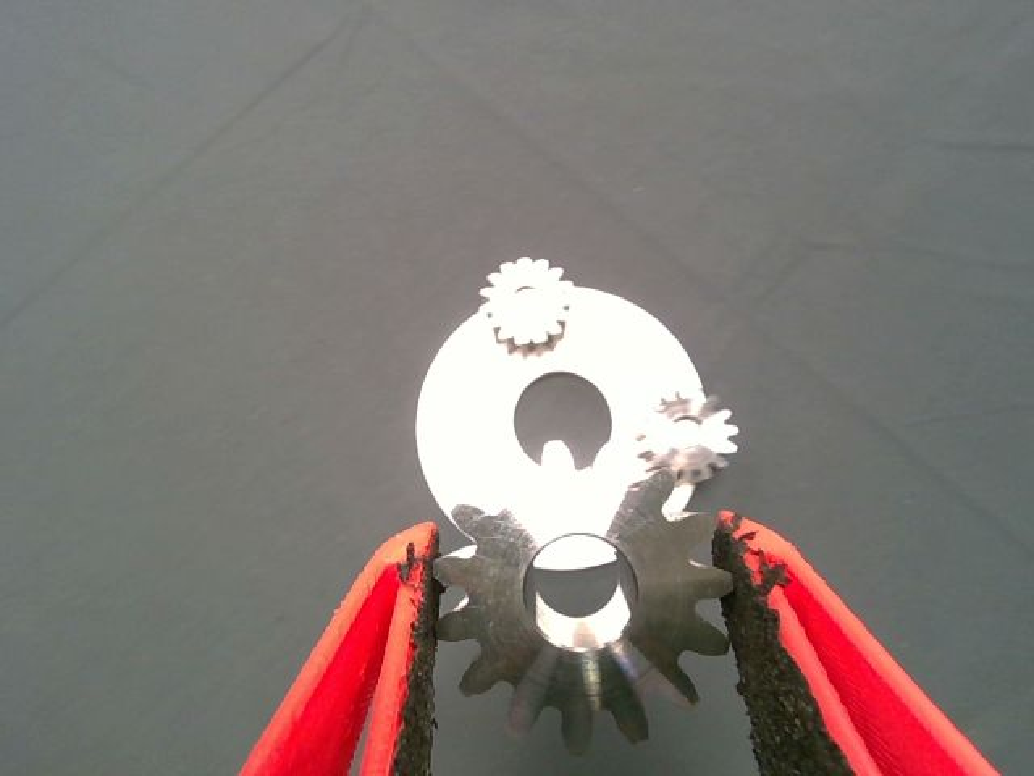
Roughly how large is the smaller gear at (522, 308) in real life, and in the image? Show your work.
Physical size: about 4.4 cm
Opposite edges: (515, 349), (532, 260)
Size in the image = sqrt((532 - 515)^2 + (349 - 260)^2) = 91 px
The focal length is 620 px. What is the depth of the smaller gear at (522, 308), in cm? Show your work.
Depth = focal length * physical size / size in the image = 620 * 4.4 / 91 = 30.0 cm
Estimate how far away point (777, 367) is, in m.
0.314
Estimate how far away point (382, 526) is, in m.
0.292
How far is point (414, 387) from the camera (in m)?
0.308
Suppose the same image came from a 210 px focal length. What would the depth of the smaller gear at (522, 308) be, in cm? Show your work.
Depth = focal length * physical size / size in the image = 210 * 4.4 / 91 = 10.2 cm
